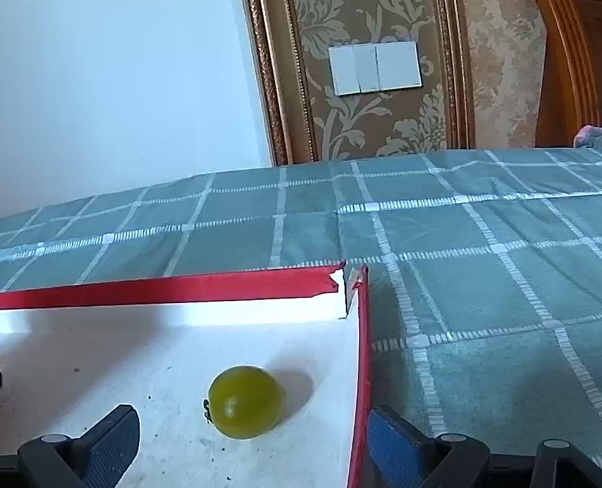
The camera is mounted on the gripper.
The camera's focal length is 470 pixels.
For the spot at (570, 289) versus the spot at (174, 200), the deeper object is the spot at (174, 200).
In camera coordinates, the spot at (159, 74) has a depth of 79.2 centimetres.
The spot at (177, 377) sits 25.1 centimetres from the camera.
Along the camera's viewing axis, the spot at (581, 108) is 83.7 centimetres out.
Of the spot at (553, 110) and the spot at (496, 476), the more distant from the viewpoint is the spot at (553, 110).
